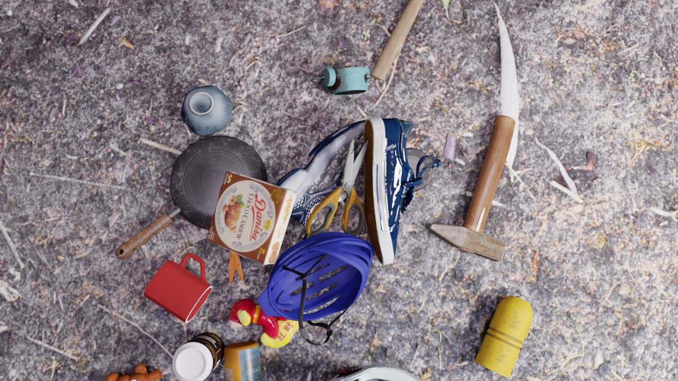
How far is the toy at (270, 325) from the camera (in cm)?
96.1
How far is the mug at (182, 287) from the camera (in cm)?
95.4
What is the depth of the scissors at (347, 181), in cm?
93.9
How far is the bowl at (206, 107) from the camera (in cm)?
100.8
